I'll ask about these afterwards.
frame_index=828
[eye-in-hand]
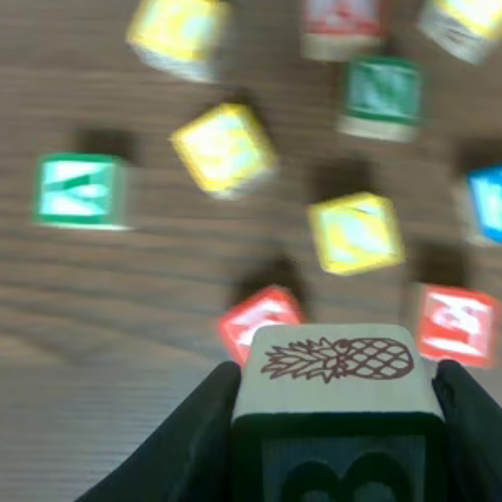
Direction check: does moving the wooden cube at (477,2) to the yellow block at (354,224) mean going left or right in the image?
left
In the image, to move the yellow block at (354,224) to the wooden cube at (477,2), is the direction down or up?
up
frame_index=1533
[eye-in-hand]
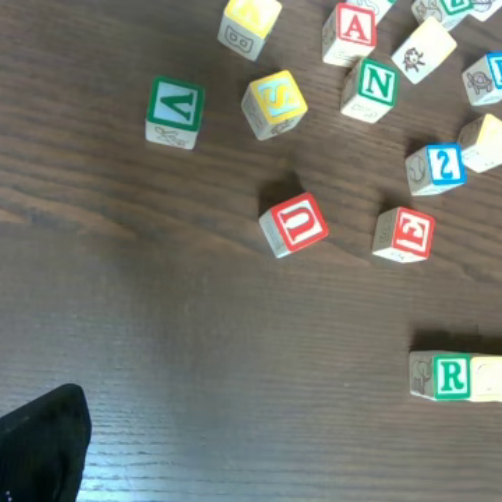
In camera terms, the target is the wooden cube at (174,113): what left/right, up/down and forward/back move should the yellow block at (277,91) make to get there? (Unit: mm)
left 58; down 21; back 23
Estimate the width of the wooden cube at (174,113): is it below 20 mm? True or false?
False.
